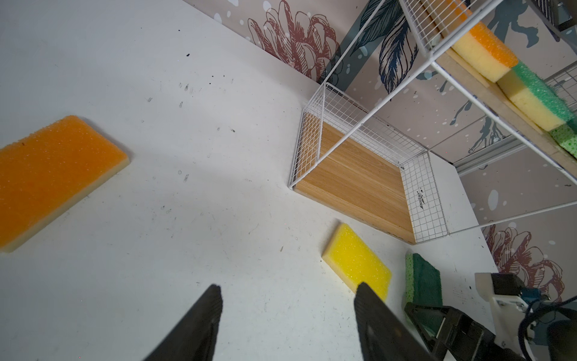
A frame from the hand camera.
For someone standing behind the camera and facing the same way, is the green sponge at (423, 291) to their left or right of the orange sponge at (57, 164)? right
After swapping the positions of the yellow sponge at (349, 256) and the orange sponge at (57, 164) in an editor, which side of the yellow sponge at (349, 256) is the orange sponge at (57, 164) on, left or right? right
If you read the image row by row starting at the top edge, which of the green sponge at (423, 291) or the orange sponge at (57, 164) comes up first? the orange sponge
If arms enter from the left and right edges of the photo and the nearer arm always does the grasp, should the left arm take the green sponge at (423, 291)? no
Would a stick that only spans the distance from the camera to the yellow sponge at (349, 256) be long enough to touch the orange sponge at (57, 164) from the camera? yes
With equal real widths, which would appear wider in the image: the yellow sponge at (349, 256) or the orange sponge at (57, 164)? the orange sponge
